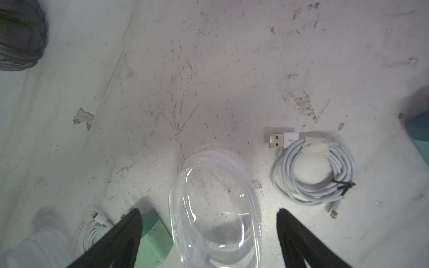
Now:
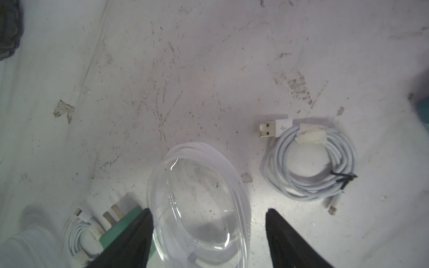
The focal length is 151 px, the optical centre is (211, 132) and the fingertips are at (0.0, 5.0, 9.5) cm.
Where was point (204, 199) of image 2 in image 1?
[216, 203]
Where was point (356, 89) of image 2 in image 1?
[354, 108]
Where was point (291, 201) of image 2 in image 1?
[297, 206]
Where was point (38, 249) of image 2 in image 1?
[53, 250]
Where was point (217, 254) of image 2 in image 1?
[228, 254]
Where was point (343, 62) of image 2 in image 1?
[342, 84]
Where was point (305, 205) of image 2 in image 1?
[309, 209]
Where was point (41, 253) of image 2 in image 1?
[56, 253]
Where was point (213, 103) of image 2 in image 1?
[226, 115]
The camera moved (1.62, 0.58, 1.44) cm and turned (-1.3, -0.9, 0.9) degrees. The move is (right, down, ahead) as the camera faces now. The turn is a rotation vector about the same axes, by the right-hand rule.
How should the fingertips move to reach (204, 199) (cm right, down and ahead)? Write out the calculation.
Same point in image 1: (216, 203)
Lens distortion: small
Corrected for the turn = (216, 203) rotated by (1.3, 0.9, -0.9) degrees = (219, 199)
Parallax in x = 219 - 204 = 15 px
Pixels from centre = 219 - 211 = 8 px
Depth = (focal length * move right - pixels from centre * move ahead) / parallax = (151 * 1.62 - 8 * 1.44) / 15 = (244.62 - 11.52) / 15 = 233.1 / 15 = 15.5 cm
Right of the camera ~ -0.7 cm
Down from the camera ~ 6.5 cm
Offset = (right, down, depth) - fingertips = (-0.7, 6.5, 15.5) - (0.0, 5.0, 9.5) = (-0.7, 1.5, 6.0) cm
Is that point where the fingertips would close? no
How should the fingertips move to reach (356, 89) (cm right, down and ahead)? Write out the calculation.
Same point in image 1: (354, 108)
Lens distortion: small, but non-square pixels can throw off triangulation
Estimated depth ~ 11.2 cm
Right of the camera ~ 10.8 cm
Down from the camera ~ -3.0 cm
Offset = (right, down, depth) - fingertips = (10.8, -3.0, 11.2) - (0.0, 5.0, 9.5) = (10.8, -8.0, 1.7) cm
Is that point where the fingertips would close? no
